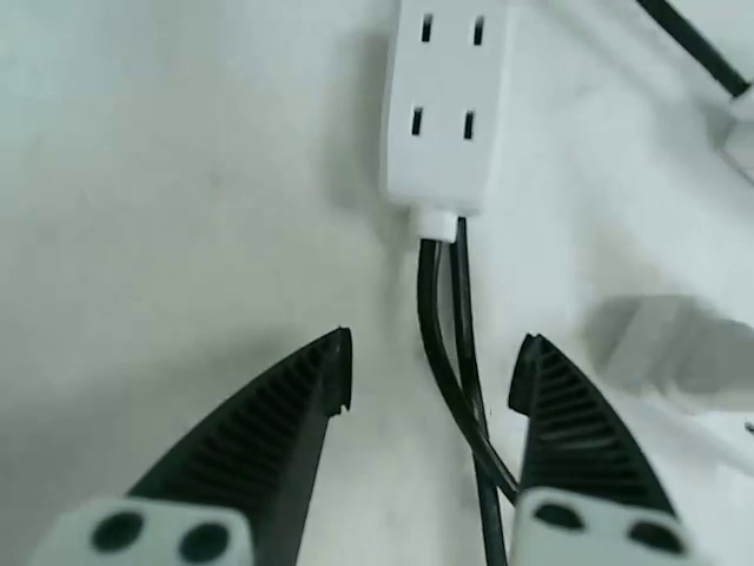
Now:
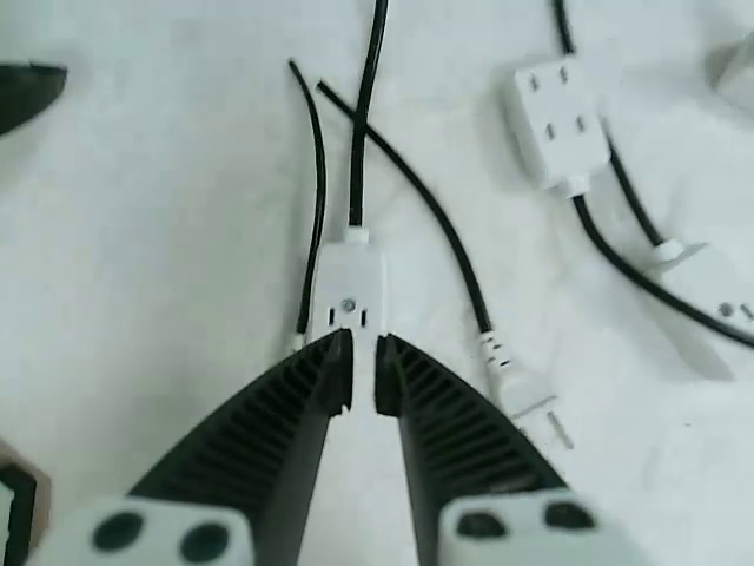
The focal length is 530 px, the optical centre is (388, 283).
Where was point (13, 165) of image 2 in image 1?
out of view
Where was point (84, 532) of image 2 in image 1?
on the gripper
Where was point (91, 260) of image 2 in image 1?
out of view
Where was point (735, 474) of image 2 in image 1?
out of view
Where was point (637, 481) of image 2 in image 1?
out of view
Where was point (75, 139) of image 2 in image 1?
out of view
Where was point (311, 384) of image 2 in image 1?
on the gripper
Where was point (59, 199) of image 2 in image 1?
out of view
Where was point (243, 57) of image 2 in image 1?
out of view
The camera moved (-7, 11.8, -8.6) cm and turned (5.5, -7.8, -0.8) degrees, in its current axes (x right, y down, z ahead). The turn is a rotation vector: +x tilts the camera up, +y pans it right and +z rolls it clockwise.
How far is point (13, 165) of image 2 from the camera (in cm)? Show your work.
Same point in image 1: out of view, so can't triangulate
Depth by eye ≈ 22.7 cm
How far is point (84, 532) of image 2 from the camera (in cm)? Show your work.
Same point in image 1: it moves with the camera, so can't triangulate
Depth by eye ≈ 7.0 cm
